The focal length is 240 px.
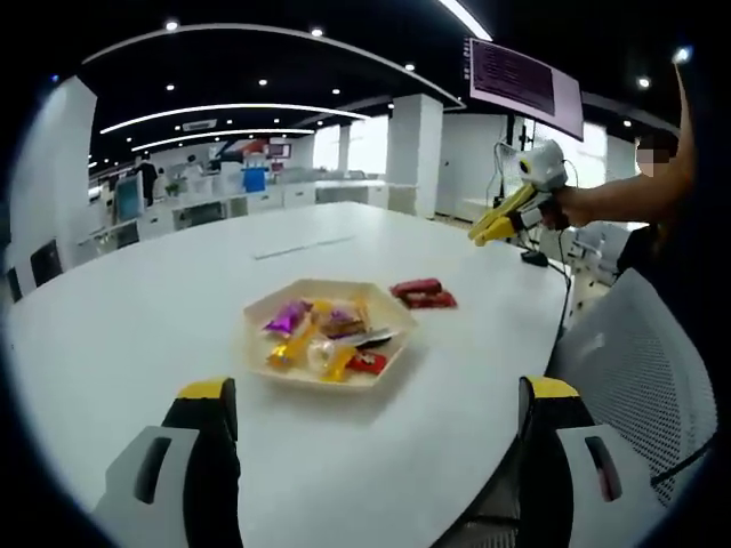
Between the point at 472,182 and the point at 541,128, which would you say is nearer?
the point at 541,128

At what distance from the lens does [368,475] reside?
14.0cm

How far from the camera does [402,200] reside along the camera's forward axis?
13.305 feet

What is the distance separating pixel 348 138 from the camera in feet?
17.688

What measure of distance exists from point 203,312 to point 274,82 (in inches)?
195.06

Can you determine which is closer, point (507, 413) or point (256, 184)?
point (507, 413)

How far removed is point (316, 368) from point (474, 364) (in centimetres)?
18.2

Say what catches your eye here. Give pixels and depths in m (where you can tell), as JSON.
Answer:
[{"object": "shallow beige container", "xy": [392, 349]}, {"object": "hanging screen", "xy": [525, 74]}, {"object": "round white table", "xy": [171, 308], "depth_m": 0.305}]

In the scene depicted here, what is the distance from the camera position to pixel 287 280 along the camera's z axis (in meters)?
0.434

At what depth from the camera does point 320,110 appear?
467.1 cm

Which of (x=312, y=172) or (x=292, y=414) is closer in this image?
(x=292, y=414)

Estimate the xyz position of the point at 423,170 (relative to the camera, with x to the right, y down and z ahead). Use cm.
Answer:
(85.1, -190.1, 395.2)

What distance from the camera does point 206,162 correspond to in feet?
15.603

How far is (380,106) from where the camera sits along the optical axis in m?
4.630

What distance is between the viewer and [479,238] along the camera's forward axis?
0.347 m

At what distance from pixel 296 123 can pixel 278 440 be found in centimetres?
728.5

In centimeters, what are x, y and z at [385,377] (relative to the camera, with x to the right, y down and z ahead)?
(1.1, 10.7, 24.3)

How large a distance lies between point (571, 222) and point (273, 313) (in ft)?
1.587
